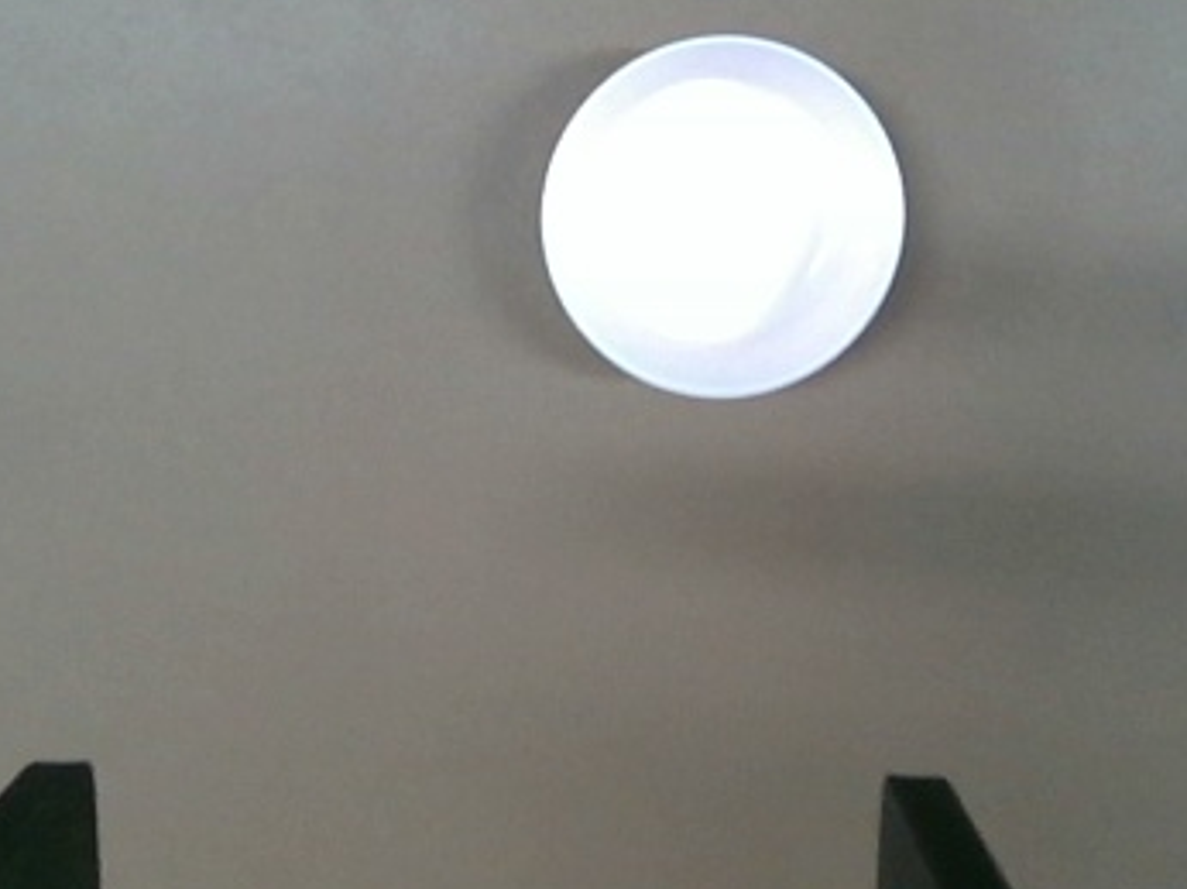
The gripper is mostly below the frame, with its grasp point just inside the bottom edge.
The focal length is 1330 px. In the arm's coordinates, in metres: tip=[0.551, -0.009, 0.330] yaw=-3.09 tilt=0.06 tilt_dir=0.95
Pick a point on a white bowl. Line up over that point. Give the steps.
White bowl: pixel (725, 193)
Where the gripper would land: (580, 392)
Gap right in the image ≈ 0.054 m
Gap up in the image ≈ 0.073 m
Image right, in the arm's axes = (cos(yaw), sin(yaw)) = (cos(-3.09), sin(-3.09)) = (-0.999, -0.052)
Image up, in the arm's axes = (-sin(yaw), cos(yaw)) = (0.052, -0.999)
Move = gap right × image right + gap up × image up = 0.054 × (-0.999, -0.052) + 0.073 × (0.052, -0.999) = (-0.050, -0.076) m
New position = tip + move = (0.551, -0.009) + (-0.050, -0.076) = (0.501, -0.085) m
Distance to move = √((-0.050)² + (-0.076)²) = 0.091 m
Lined up before moving (within 0.02 m)? 0.091 ≥ 0.02, so no
